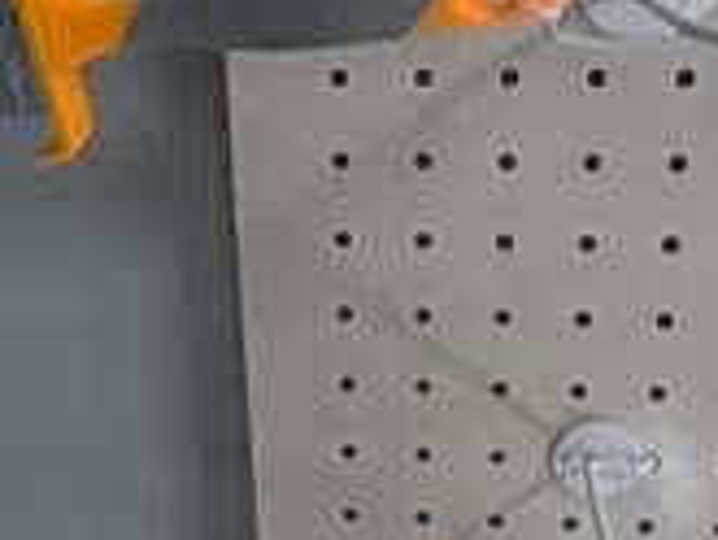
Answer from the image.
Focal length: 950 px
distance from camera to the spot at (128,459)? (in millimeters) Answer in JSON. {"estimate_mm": 421}
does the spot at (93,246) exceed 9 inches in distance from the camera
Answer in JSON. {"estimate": true}
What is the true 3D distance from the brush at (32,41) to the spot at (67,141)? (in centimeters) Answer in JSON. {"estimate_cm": 3.0}
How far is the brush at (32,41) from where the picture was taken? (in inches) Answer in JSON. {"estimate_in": 9.8}
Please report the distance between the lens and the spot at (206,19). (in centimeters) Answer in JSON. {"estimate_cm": 24.6}
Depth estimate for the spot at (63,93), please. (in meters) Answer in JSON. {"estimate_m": 0.261}
